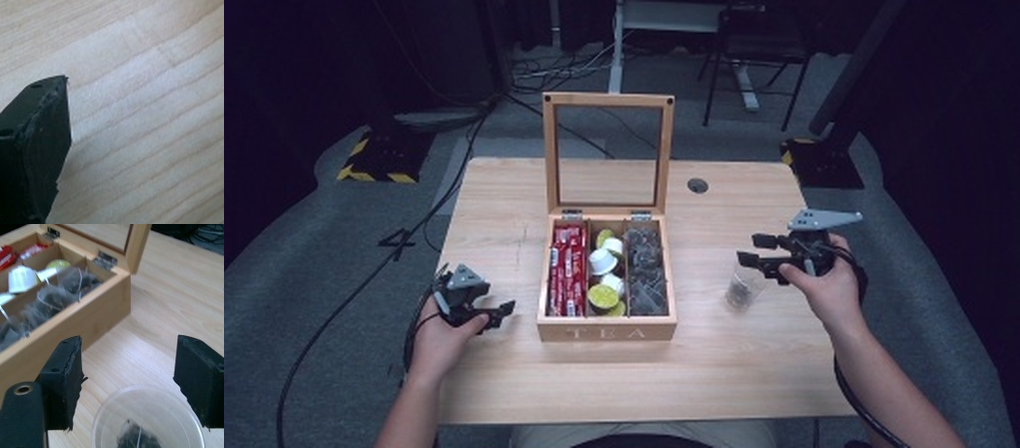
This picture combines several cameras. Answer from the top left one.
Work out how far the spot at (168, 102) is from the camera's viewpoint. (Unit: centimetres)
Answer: 11.8
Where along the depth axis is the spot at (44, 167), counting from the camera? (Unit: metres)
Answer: 0.080
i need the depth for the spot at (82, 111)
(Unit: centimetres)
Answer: 11.8
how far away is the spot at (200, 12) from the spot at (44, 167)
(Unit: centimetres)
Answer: 9.6
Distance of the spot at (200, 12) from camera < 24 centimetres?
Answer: Yep.
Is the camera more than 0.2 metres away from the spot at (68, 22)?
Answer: Nope.
